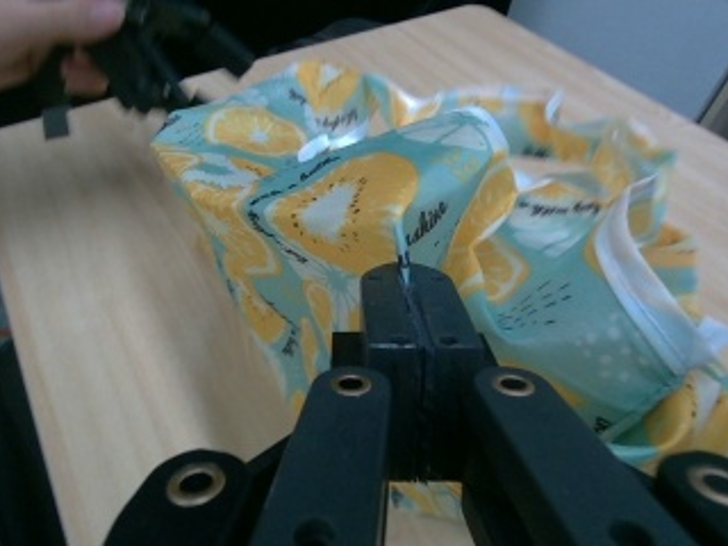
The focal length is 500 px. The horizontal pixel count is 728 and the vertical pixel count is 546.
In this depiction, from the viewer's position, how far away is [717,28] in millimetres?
1190

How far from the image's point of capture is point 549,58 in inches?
22.13

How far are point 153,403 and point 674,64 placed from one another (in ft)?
4.952

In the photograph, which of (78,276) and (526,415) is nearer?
(526,415)

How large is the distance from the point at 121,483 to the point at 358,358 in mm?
224

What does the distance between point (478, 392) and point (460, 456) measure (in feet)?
0.057

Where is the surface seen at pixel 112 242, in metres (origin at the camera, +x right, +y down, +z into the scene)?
(-0.183, -0.022, 0.356)

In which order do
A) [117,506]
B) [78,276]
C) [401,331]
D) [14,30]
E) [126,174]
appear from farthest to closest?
[126,174] > [78,276] > [14,30] > [117,506] > [401,331]

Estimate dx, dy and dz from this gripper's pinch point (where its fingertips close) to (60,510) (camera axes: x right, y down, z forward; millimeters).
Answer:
(-157, 111, 127)

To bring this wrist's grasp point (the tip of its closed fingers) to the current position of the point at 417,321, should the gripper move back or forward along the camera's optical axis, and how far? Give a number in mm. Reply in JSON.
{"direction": "back", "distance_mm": 25}

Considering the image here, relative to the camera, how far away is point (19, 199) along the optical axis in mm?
381

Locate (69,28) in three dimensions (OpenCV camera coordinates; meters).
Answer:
(-0.167, -0.139, 0.276)

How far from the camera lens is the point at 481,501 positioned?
0.237 feet

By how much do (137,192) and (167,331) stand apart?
0.141m

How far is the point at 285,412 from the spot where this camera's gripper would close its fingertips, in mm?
189

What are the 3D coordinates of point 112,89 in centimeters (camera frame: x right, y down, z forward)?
(-15.3, -11.2, 29.8)

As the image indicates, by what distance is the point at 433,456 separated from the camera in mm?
81

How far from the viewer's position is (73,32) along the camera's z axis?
10.98 inches

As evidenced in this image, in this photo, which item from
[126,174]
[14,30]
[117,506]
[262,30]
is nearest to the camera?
[117,506]

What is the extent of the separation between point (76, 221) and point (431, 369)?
1.220ft

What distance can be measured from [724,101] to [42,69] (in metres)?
1.496

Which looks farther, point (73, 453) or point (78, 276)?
point (78, 276)

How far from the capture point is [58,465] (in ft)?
0.832

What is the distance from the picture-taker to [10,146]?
0.422m

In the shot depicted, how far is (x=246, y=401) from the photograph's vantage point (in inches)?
11.13

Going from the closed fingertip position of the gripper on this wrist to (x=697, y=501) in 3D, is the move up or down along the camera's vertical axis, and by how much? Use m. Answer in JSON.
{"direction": "down", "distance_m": 0.018}

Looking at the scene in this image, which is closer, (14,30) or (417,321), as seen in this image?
(417,321)
